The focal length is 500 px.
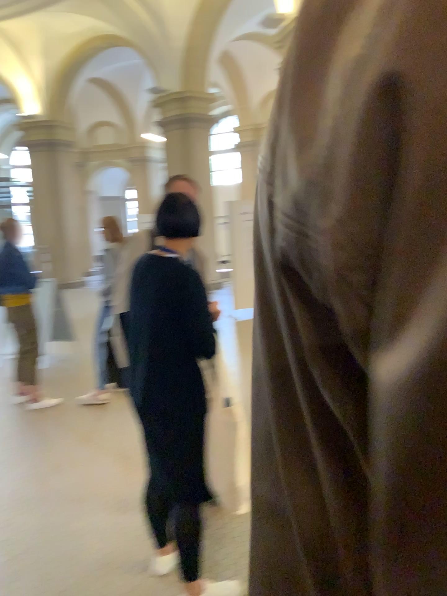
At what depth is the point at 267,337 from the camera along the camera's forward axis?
0.26 metres

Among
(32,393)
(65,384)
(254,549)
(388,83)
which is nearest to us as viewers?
(388,83)

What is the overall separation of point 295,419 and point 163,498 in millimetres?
1925

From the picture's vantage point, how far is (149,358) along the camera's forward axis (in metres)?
1.84

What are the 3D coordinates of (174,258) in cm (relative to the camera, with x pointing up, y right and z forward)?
(14, -18, 184)

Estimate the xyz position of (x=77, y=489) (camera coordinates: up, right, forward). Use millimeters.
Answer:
(-1130, -866, 2912)

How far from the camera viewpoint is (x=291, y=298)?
0.64 feet

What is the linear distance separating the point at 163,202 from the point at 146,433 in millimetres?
895

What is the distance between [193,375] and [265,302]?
5.38 ft

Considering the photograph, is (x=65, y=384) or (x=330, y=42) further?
(x=65, y=384)

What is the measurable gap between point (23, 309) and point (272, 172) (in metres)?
4.51

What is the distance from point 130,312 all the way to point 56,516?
56.0 inches

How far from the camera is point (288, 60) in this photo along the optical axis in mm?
202

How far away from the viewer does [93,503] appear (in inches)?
108

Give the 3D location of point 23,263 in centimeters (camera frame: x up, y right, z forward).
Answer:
(29, -175, 432)

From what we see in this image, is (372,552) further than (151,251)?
No

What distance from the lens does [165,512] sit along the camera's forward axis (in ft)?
6.56

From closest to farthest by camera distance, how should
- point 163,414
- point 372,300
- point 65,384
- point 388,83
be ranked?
point 388,83
point 372,300
point 163,414
point 65,384

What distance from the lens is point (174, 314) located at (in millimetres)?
1774

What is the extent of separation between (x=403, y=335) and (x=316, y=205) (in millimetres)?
60

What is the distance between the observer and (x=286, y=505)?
0.87ft

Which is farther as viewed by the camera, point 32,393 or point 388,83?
point 32,393

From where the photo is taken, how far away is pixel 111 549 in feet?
7.68
